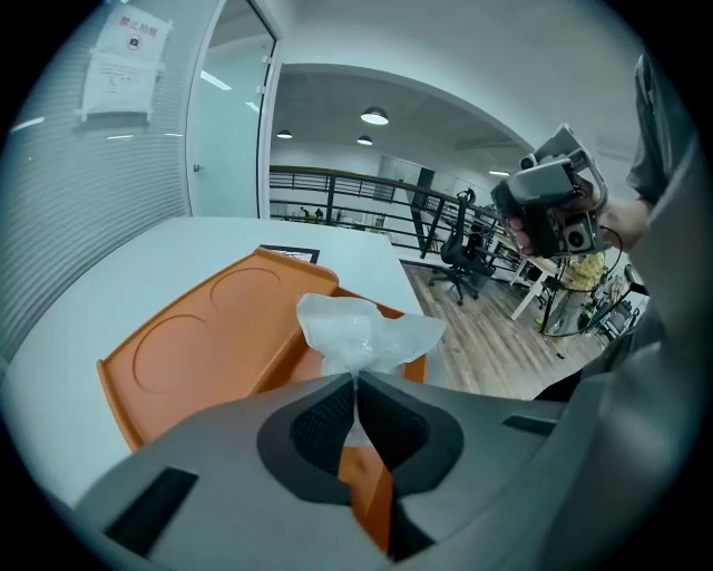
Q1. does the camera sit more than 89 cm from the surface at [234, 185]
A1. Yes.

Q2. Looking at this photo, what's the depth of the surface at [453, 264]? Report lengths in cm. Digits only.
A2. 159.8

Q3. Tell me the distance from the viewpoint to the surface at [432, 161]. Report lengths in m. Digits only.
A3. 4.140

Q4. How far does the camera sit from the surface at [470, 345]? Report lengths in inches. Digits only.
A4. 46.6

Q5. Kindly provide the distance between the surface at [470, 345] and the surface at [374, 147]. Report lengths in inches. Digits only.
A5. 202.2

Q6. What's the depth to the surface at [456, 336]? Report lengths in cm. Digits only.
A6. 125.2

